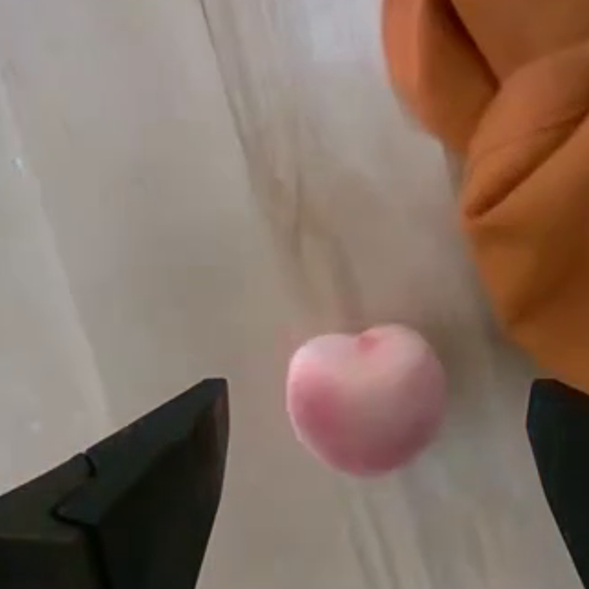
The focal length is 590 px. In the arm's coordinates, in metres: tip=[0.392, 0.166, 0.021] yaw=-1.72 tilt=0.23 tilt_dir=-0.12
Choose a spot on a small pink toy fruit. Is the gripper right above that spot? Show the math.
Small pink toy fruit: pixel (366, 383)
Going straight down, the gripper lands at: (388, 399)
Offset right in the picture ≈ -0.004 m
Offset up in the picture ≈ 0.002 m
Picture right, in the arm's axes = (cos(yaw), sin(yaw)) = (cos(-1.72), sin(-1.72)) = (-0.149, -0.989)
Picture up, in the arm's axes = (-sin(yaw), cos(yaw)) = (0.989, -0.149)
Move = offset right · picture right + offset up · picture up = -0.004 · (-0.149, -0.989) + 0.002 · (0.989, -0.149) = (0.003, 0.004) m
Goal = tip + move = (0.392, 0.166) + (0.003, 0.004) = (0.395, 0.170) m
Length of the move = √(0.003² + 0.004²) = 0.005 m
Lined up (within 0.02 m)? 0.005 < 0.02, so yes
